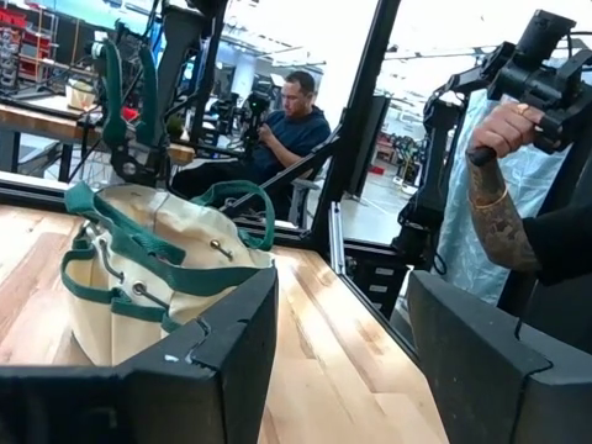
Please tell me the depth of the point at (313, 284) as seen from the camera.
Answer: It's about 66 cm away.
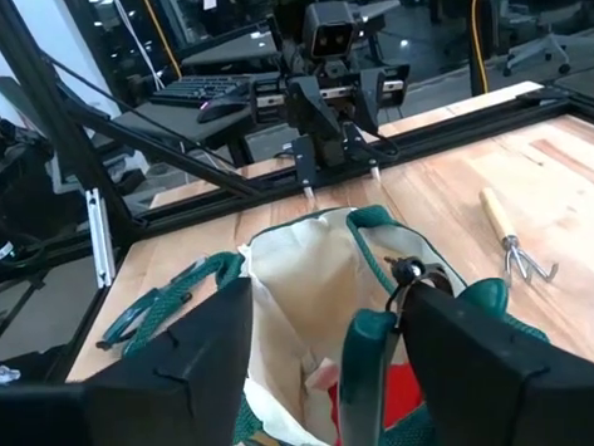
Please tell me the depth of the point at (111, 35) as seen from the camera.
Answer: It's about 318 cm away.
